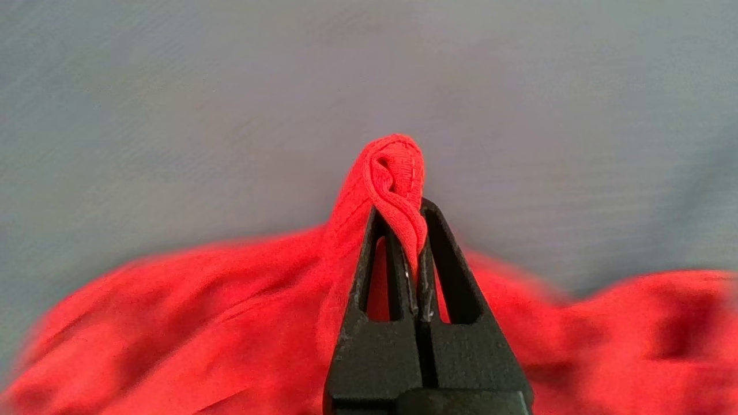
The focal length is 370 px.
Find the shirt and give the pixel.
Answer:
(395, 173)

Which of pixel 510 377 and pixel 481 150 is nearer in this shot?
pixel 510 377

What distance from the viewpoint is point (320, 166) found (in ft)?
0.541

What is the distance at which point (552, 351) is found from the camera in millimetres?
154

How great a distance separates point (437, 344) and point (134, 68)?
0.520ft

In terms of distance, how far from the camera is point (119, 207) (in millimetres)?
147

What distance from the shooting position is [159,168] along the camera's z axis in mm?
152

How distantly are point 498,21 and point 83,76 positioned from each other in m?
0.186

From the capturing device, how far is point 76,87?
147mm

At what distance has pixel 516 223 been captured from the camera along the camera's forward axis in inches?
7.26

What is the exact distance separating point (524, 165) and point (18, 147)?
0.710 feet

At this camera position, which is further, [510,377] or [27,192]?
[27,192]

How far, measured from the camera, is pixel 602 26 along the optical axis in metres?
0.190

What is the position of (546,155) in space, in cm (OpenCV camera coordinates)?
(8.9, -2.8, 18.8)

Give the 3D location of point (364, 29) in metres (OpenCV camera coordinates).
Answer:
(-0.002, -0.082, 0.168)

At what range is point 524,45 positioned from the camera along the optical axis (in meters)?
0.184

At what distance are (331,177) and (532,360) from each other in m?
0.115
